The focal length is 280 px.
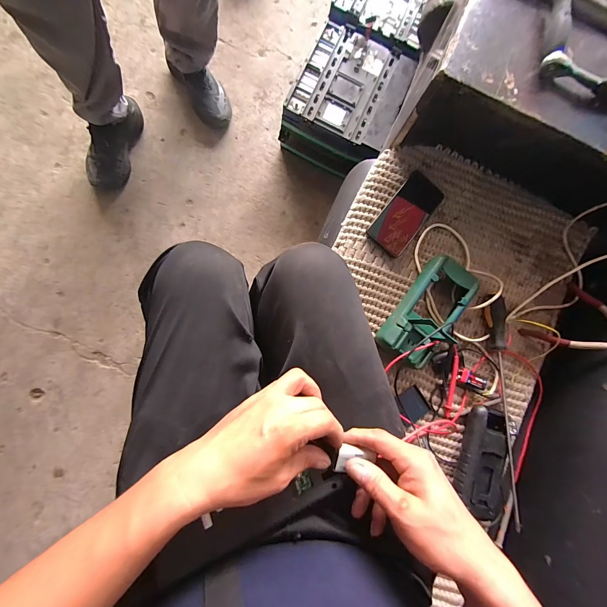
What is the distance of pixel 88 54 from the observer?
59.8 centimetres

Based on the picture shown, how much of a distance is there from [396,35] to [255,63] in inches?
17.45

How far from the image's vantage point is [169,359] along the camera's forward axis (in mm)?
323

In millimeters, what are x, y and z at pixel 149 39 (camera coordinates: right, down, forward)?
(-489, -838, 893)

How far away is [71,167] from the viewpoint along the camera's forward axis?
0.846 metres

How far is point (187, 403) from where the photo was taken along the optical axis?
0.318 metres

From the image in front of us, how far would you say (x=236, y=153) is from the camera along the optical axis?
0.893m

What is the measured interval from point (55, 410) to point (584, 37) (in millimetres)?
1352

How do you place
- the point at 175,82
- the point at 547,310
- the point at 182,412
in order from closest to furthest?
the point at 182,412, the point at 547,310, the point at 175,82

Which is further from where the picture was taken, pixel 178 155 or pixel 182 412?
pixel 178 155

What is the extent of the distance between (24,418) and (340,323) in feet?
3.178

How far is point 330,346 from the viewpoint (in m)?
0.342

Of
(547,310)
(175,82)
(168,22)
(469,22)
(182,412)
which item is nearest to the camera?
(182,412)

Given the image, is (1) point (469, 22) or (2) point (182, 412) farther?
(1) point (469, 22)

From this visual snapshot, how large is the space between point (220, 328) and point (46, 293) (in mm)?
795

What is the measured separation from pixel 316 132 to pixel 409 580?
905 millimetres

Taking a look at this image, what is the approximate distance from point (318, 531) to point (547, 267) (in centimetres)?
64.8

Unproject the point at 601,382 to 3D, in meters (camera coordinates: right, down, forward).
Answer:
(0.515, 0.138, 0.487)

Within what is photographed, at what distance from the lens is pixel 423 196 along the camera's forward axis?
74.6cm

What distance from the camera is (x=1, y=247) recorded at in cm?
79.5

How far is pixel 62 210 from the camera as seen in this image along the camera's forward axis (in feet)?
2.744

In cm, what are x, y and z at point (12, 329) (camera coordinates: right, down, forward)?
(-80.3, 7.3, 77.7)

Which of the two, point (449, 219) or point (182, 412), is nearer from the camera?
point (182, 412)
